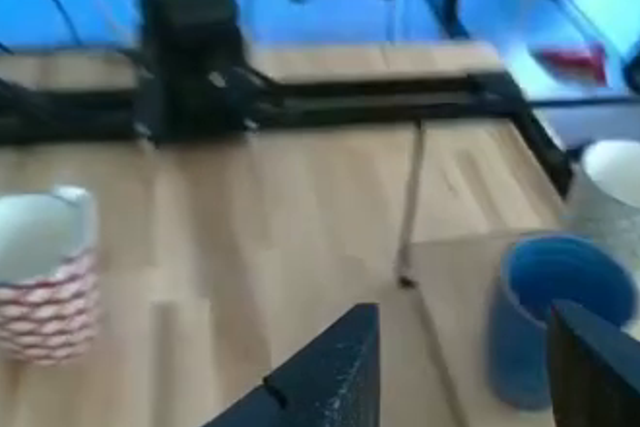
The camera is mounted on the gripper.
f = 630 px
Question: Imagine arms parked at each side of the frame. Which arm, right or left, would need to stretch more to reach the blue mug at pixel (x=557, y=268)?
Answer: left

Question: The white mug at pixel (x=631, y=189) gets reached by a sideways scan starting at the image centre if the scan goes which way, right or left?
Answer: right

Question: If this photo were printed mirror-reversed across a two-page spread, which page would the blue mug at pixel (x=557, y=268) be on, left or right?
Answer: left

